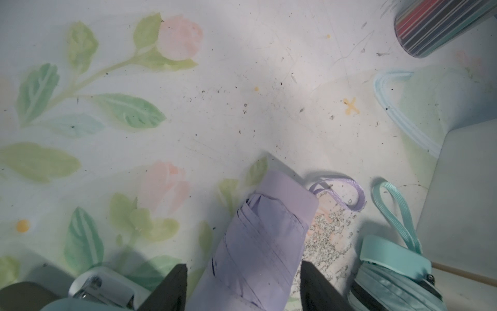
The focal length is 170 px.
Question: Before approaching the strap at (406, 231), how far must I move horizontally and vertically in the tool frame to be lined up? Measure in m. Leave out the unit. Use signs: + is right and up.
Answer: (0.163, -0.044)

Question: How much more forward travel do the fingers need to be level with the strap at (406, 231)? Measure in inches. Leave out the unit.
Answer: 2.6

